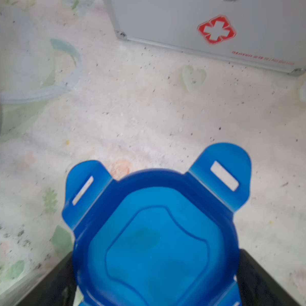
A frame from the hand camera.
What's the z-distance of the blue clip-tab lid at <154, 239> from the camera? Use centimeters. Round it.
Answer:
8
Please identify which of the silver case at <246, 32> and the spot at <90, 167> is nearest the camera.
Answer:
spot at <90, 167>
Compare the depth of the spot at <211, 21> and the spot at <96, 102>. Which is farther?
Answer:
spot at <96, 102>
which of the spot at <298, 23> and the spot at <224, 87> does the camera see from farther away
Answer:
spot at <224, 87>
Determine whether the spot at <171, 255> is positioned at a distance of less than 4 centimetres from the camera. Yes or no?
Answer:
No
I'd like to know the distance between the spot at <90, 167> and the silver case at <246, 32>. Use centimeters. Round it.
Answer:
21
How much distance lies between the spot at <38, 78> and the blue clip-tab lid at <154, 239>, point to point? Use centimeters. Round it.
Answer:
29
